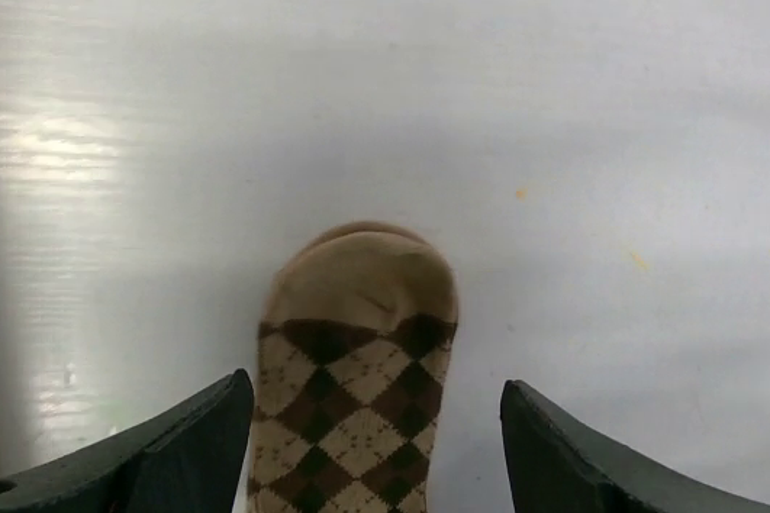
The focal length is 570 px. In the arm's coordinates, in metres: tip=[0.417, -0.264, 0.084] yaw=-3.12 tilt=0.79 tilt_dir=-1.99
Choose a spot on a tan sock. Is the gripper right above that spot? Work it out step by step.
Tan sock: pixel (357, 332)
Going straight down, the gripper lands at: (313, 340)
Error right in the image ≈ 0.016 m
Error up in the image ≈ 0.002 m
Image right, in the arm's axes = (cos(yaw), sin(yaw)) = (cos(-3.12), sin(-3.12)) = (-1.000, -0.022)
Image up, in the arm's axes = (-sin(yaw), cos(yaw)) = (0.022, -1.000)
Move = error right × image right + error up × image up = 0.016 × (-1.000, -0.022) + 0.002 × (0.022, -1.000) = (-0.016, -0.002) m
Goal = tip + move = (0.417, -0.264) + (-0.016, -0.002) = (0.401, -0.266) m
Distance to move = √((-0.016)² + (-0.002)²) = 0.016 m
Lined up (within 0.02 m)? 0.016 < 0.02, so yes
